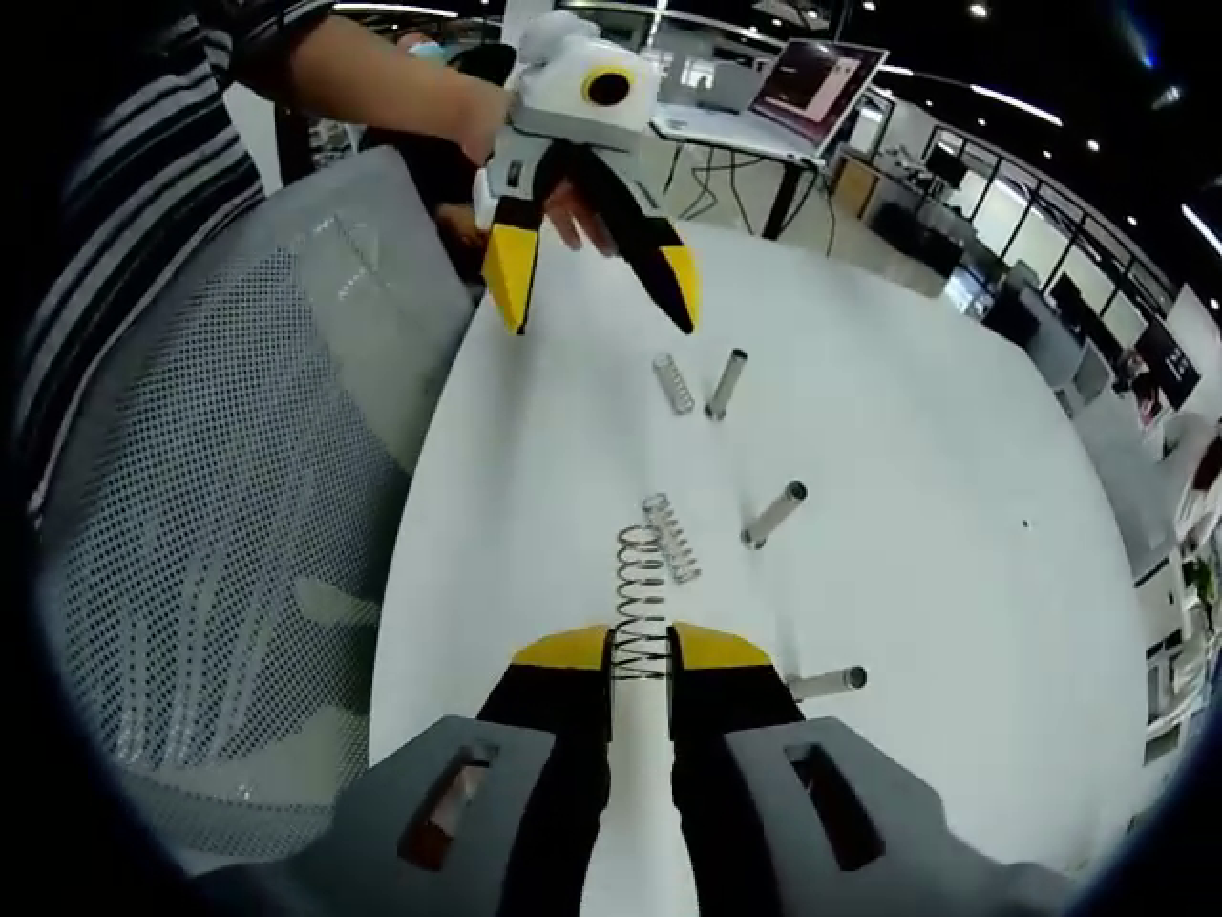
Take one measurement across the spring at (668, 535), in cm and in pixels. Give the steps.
Real span ~ 5.3 cm
Edge pixels: (651, 497), (689, 579)
Apparent span = sqrt((689 - 651)**2 + (579 - 497)**2) = 90 px
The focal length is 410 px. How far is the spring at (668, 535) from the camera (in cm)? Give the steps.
Distance = focal length * real span / apparent span = 410 * 5.3 / 90 = 24.1 cm
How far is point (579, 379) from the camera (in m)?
0.29
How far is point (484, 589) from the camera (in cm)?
19.2
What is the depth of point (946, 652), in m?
0.20
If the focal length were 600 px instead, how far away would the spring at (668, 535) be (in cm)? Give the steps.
Distance = focal length * real span / apparent span = 600 * 5.3 / 90 = 35.3 cm
